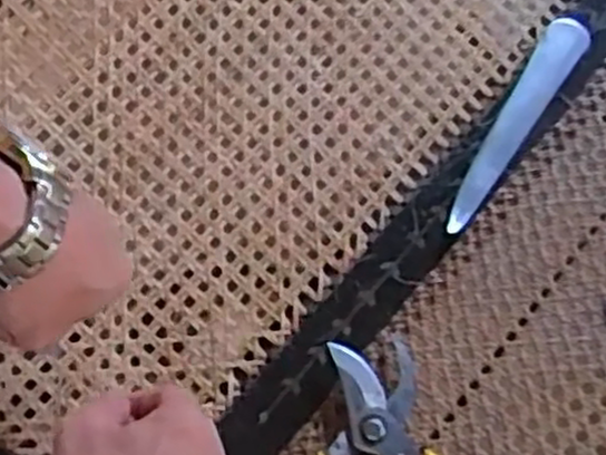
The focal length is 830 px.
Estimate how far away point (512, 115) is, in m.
0.56
